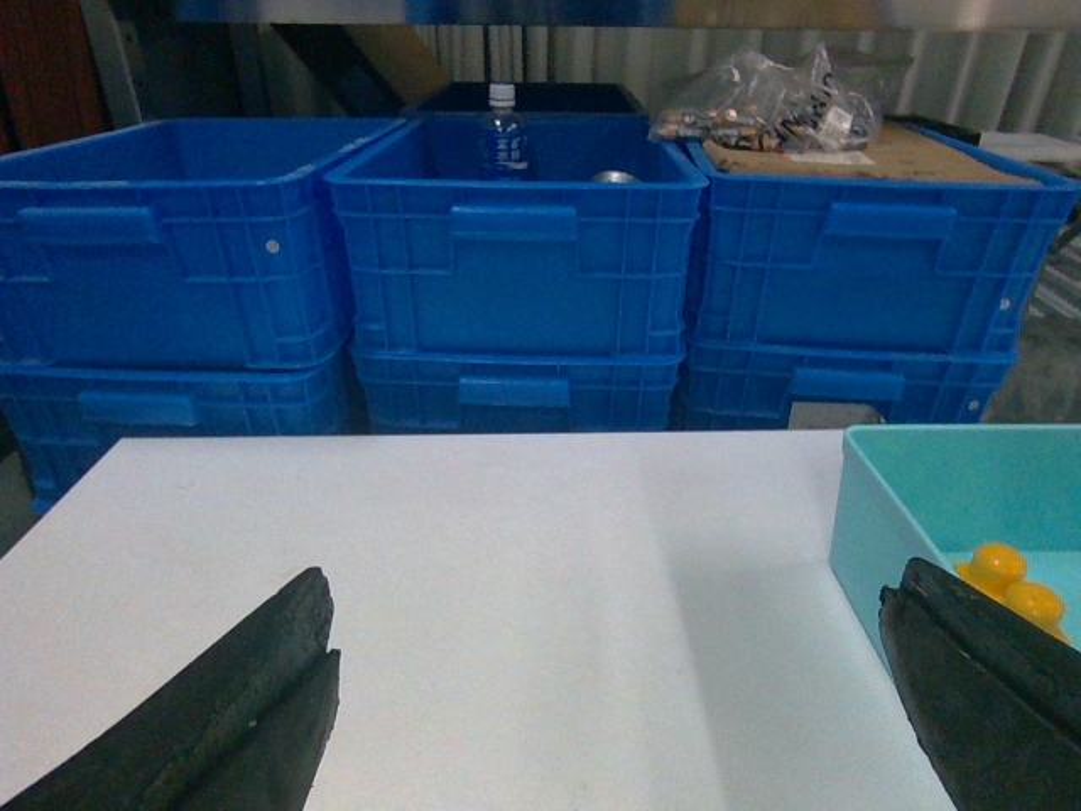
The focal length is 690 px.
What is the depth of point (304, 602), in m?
0.092
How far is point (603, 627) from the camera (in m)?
0.420
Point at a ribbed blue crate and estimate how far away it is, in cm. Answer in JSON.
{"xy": [561, 262], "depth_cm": 58.1}
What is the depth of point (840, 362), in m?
0.657
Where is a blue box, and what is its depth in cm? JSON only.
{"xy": [890, 266], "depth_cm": 61.2}
